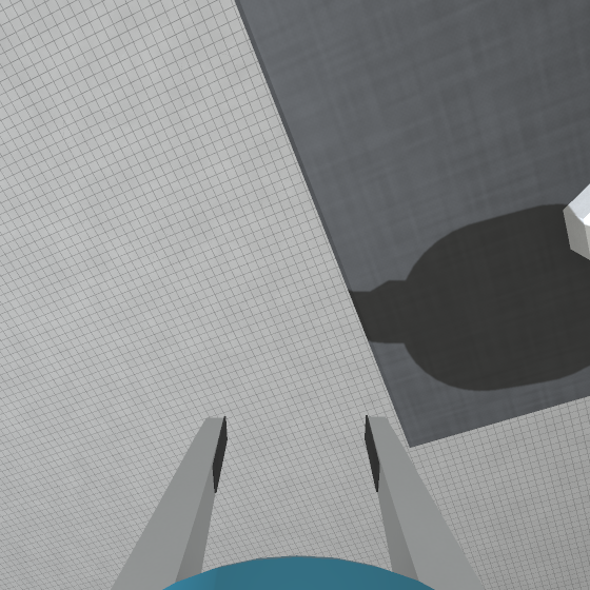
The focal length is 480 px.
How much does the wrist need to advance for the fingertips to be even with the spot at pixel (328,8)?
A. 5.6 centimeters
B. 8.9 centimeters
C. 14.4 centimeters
A. 5.6 centimeters
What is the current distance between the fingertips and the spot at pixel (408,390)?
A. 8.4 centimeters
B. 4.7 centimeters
A. 8.4 centimeters
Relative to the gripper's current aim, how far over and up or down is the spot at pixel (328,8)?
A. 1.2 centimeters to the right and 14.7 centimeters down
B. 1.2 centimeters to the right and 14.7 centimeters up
B. 1.2 centimeters to the right and 14.7 centimeters up
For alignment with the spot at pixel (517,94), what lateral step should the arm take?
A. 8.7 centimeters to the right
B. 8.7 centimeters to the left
A. 8.7 centimeters to the right
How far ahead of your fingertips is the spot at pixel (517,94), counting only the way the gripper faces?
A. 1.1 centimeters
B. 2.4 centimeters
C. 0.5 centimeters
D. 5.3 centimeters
D. 5.3 centimeters
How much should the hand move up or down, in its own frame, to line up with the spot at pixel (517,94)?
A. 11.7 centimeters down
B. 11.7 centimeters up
B. 11.7 centimeters up
